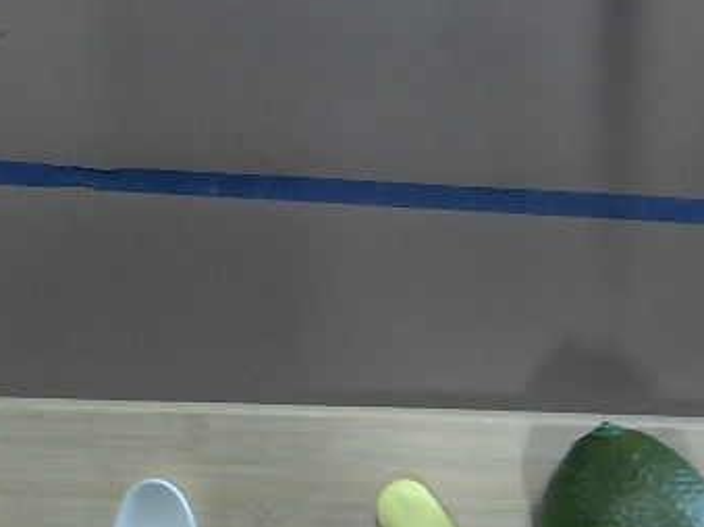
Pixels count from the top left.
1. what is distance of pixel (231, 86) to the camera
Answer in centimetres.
38.8 centimetres
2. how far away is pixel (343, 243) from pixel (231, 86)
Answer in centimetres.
7.9 centimetres
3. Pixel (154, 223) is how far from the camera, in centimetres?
38.8 centimetres
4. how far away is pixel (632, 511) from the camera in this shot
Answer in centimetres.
31.7 centimetres
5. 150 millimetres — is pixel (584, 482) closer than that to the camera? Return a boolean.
false
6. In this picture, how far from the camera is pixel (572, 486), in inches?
13.0 inches
